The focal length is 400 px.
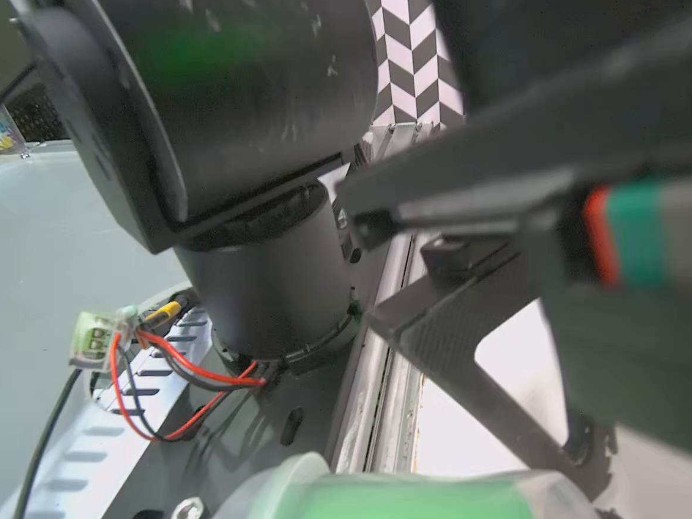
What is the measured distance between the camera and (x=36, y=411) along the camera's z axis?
19.4 centimetres

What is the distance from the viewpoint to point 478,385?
0.295ft

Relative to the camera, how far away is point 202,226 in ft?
0.424

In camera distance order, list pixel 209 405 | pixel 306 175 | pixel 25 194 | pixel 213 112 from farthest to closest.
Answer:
pixel 25 194
pixel 209 405
pixel 306 175
pixel 213 112

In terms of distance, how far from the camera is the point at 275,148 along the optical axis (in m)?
0.124

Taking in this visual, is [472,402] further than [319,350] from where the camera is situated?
No

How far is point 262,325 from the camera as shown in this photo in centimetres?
16.3

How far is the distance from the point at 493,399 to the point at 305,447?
0.261 feet

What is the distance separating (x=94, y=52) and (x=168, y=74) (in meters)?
0.016

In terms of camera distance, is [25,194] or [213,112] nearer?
[213,112]

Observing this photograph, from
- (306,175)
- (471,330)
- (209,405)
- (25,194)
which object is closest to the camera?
(471,330)

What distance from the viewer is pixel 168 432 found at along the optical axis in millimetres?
160

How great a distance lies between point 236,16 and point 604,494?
16.4 cm

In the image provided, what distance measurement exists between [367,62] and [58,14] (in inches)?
3.04

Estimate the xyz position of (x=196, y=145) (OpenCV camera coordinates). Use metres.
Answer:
(-0.036, -0.026, 0.110)

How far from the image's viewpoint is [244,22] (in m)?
0.111

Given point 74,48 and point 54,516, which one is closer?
point 74,48

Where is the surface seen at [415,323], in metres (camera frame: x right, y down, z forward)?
(0.016, 0.013, 0.085)

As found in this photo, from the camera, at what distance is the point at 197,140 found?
11.0 centimetres

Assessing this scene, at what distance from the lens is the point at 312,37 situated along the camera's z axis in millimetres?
121

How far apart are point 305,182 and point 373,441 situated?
92 millimetres

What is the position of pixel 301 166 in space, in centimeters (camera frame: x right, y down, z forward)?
(-1.3, -2.8, 13.9)

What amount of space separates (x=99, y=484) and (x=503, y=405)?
15.1 cm
